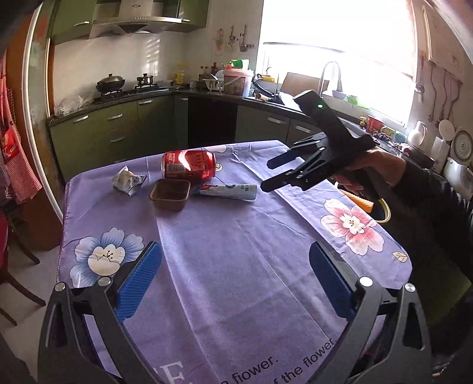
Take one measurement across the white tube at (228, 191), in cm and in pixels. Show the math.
Actual size ≈ 10.7 cm
Endpoints: (199, 191), (256, 192)
Apparent size = √((256 − 199)² + (192 − 191)²) = 57 px
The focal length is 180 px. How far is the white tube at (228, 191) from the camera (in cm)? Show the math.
Depth = focal length × actual size / apparent size = 180 × 10.7 / 57 = 33.8 cm
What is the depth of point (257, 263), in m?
0.240
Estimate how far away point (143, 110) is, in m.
1.429
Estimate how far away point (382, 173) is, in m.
0.195
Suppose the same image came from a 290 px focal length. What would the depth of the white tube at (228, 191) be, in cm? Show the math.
Depth = focal length × actual size / apparent size = 290 × 10.7 / 57 = 54.4 cm
